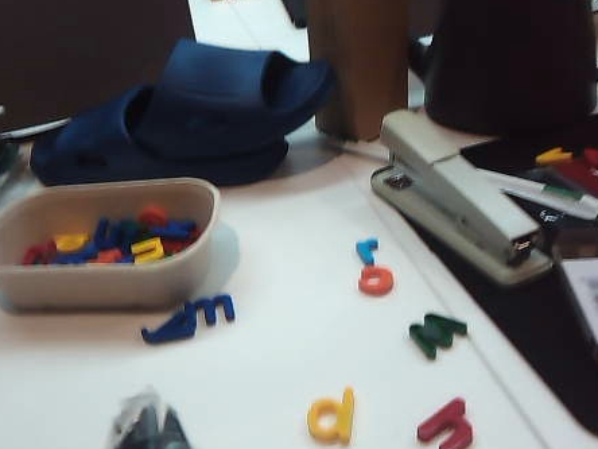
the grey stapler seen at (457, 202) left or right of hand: Right
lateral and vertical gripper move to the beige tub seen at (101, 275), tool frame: Left by 7.3 centimeters; down by 18.5 centimeters
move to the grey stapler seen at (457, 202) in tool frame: Right by 16.7 centimeters; down by 14.6 centimeters; forward by 29.1 centimeters
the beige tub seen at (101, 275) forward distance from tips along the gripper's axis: 25.5 centimeters
